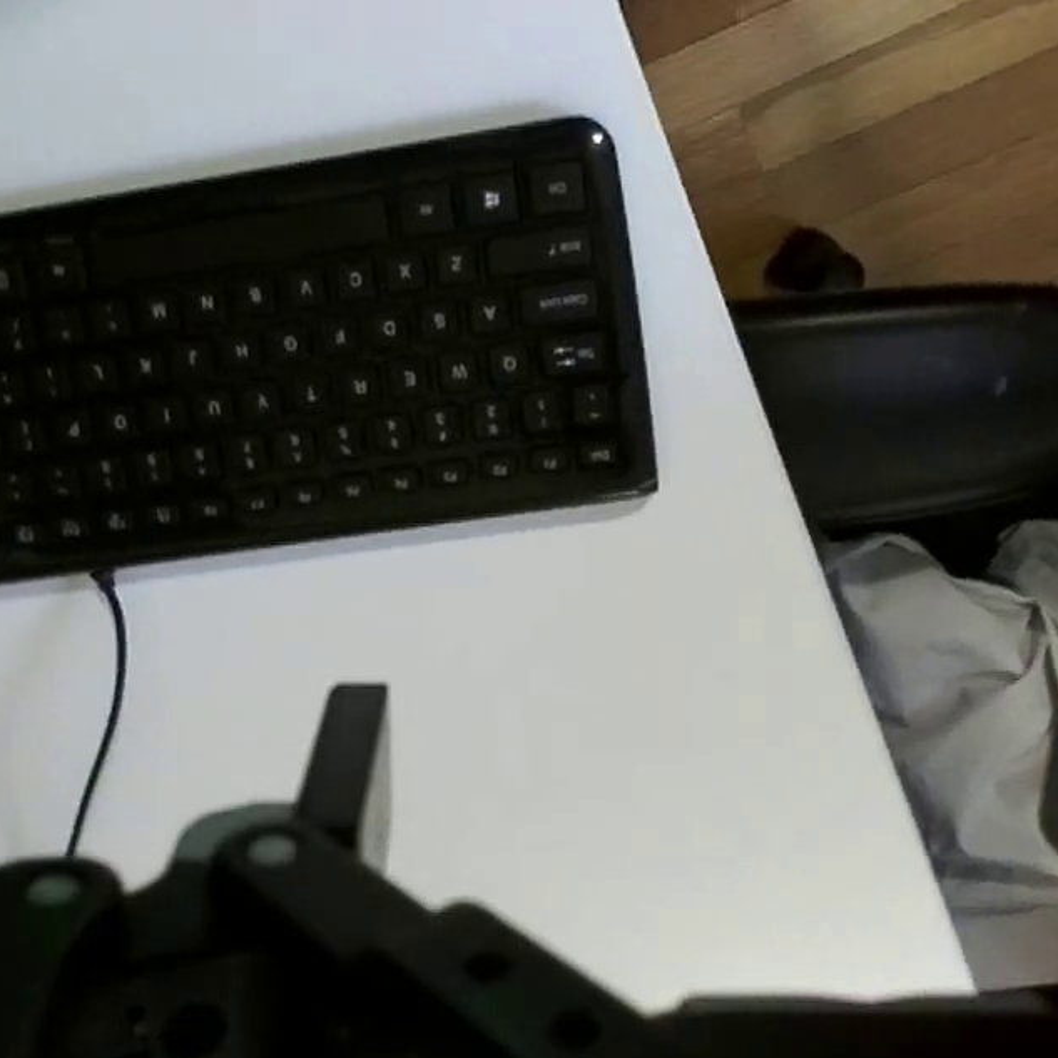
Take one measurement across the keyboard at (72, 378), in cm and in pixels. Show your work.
Actual size ≈ 13.6 cm
Edges: (48, 208), (100, 568)
Size in pixels = √((100 − 48)² + (568 − 208)²) = 364 px
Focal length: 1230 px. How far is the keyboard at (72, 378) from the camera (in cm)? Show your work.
Depth = focal length × actual size / size in pixels = 1230 × 13.6 / 364 = 46.0 cm
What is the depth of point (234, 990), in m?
0.11
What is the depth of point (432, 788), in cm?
50.8
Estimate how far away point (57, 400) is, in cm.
46.8
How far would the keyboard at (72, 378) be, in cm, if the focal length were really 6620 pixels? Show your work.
Depth = focal length × actual size / size in pixels = 6620 × 13.6 / 364 = 247.3 cm
